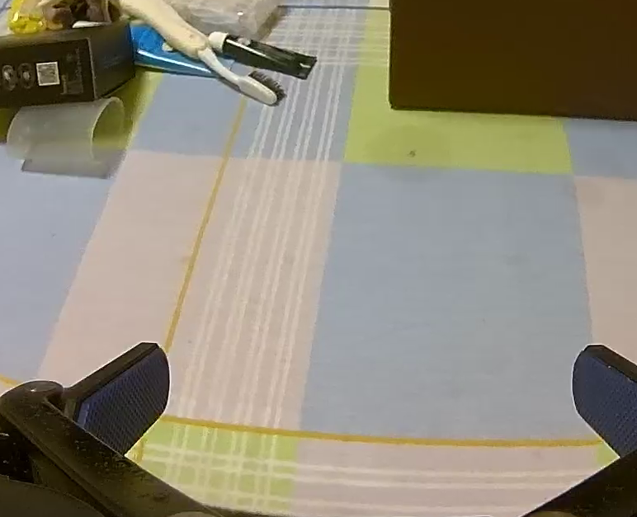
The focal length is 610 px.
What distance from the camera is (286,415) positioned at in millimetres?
293

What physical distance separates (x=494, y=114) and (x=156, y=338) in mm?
258

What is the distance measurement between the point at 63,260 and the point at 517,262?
0.264m

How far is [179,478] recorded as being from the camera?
0.911 feet

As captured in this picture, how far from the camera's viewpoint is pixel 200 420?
0.294 metres

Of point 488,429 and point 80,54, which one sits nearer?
point 488,429

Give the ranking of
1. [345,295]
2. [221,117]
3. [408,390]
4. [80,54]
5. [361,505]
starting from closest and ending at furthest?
[361,505] → [408,390] → [345,295] → [80,54] → [221,117]

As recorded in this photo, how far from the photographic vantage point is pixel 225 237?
352mm

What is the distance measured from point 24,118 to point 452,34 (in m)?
0.285

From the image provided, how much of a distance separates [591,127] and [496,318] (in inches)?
6.57

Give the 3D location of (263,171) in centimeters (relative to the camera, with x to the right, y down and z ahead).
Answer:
(-3.4, -5.4, 37.9)

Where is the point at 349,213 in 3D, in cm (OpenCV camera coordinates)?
(1.8, -2.6, 35.7)

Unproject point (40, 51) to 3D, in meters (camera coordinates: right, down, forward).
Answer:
(-0.185, -0.131, 0.360)

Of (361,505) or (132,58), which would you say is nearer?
(361,505)

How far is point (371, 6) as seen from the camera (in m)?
0.470

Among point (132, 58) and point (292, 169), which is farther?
point (132, 58)

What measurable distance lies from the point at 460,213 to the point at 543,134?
90 millimetres

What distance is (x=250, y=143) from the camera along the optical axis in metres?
0.392

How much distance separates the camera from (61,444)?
7.7cm

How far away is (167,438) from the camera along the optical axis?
11.36 inches

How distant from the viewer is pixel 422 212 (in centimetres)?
35.4

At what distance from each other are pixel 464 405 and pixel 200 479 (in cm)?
13.2

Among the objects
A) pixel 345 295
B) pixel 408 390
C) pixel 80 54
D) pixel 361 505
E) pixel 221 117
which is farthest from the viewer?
pixel 221 117
